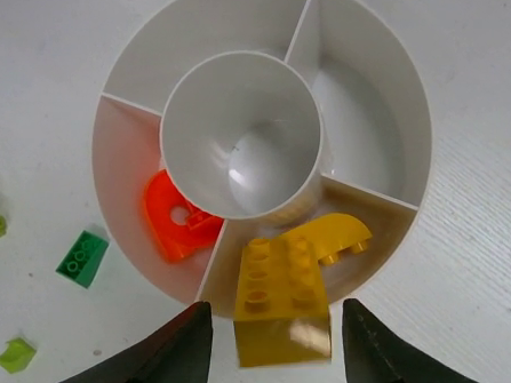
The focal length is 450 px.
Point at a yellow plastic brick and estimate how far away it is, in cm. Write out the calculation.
Pixel: (281, 304)
Endpoints: (235, 303), (326, 299)
Size in pixels = sqrt((326 - 235)**2 + (303 - 299)**2) = 91 px
Physical size ~ 2.9 cm
Distance = focal length * physical size / size in pixels = 450 * 2.9 / 91 = 14.3 cm
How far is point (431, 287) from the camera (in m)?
0.274
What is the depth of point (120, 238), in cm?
20.1
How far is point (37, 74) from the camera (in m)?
0.301
